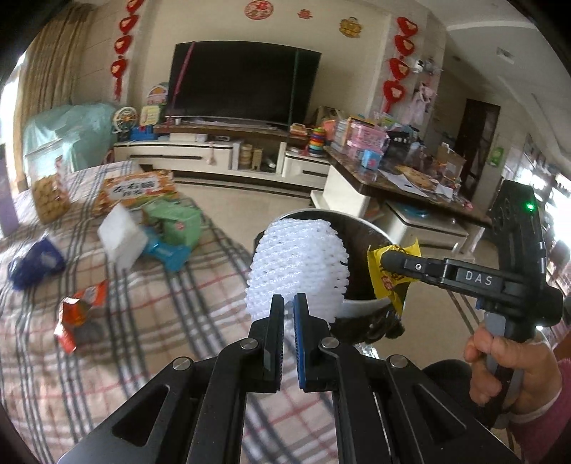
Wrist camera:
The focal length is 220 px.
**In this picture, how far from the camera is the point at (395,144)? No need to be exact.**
About 1189 mm

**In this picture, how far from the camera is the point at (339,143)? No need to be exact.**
About 1206 mm

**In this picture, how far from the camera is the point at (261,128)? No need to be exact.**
About 1529 mm

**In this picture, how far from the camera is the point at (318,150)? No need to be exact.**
About 1535 mm

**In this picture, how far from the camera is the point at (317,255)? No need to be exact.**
About 127 mm

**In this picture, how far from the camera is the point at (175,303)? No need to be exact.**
About 192 mm

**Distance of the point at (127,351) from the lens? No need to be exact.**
About 139 mm

